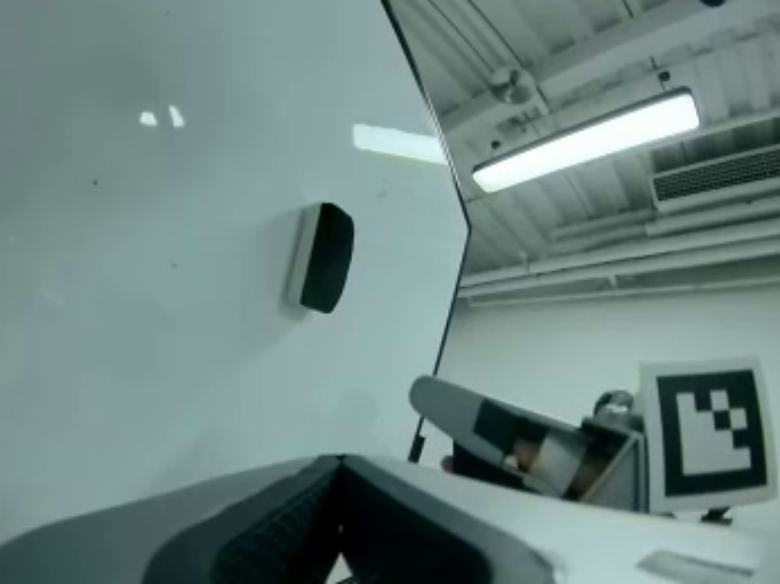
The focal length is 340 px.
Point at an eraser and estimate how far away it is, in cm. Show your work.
Position in the image: (325, 260)
Opposite edges: (311, 312), (331, 204)
Span in pixels = √((331 - 311)² + (312 - 204)²) = 110 px
Physical span ≈ 11.2 cm
Depth = focal length · physical span / span in pixels = 340 · 11.2 / 110 = 34.6 cm
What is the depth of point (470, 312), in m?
2.930
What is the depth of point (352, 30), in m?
0.375
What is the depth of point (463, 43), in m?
1.370
